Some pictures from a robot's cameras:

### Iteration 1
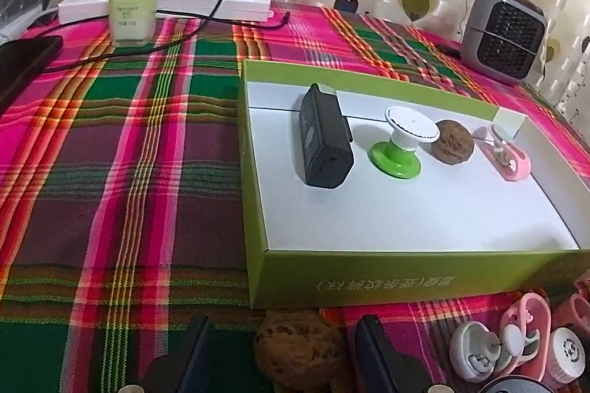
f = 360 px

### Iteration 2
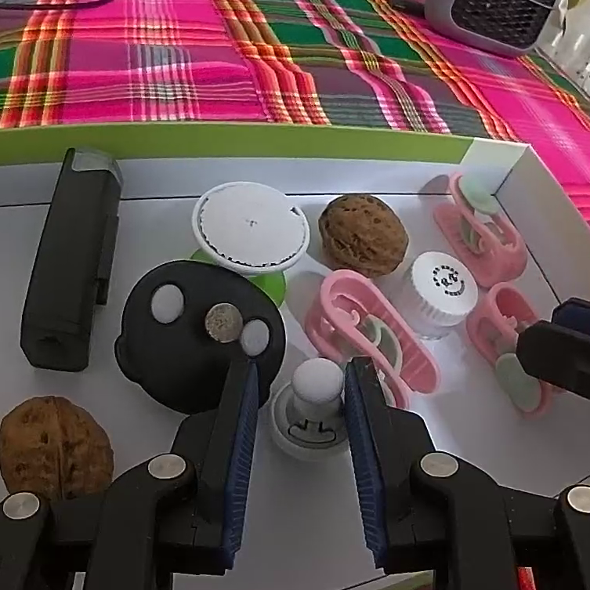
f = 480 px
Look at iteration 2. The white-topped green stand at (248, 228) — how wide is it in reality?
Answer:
approximately 0.034 meters
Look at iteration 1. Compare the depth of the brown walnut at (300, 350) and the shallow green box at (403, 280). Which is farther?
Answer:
the shallow green box
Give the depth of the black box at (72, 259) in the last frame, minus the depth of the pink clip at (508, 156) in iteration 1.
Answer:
-0.107 meters
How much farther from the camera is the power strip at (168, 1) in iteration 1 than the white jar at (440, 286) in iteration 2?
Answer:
0.167 meters
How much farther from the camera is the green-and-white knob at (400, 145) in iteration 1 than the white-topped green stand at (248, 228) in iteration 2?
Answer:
0.060 meters
